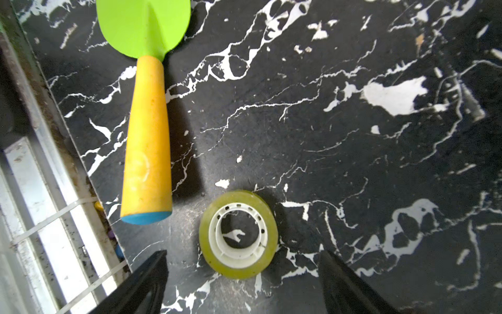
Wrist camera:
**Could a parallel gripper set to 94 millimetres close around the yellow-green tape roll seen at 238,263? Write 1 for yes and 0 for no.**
1

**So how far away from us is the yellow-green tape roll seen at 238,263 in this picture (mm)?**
107 millimetres

